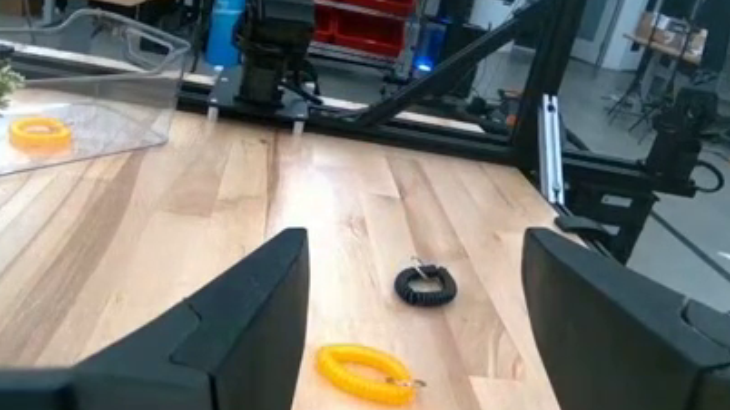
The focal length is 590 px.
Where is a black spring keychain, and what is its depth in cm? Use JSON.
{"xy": [424, 271], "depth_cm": 48.0}
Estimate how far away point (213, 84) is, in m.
0.800
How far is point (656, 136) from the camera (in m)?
0.886
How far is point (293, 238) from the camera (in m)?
0.101
